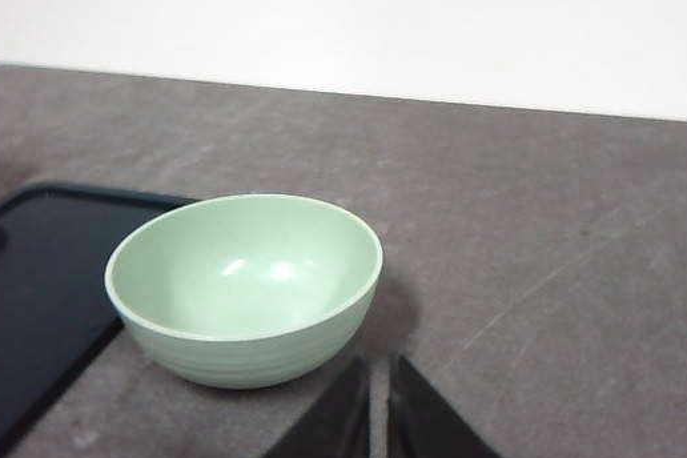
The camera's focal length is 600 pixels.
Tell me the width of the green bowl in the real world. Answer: ~123 millimeters
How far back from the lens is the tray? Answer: ~345 millimeters
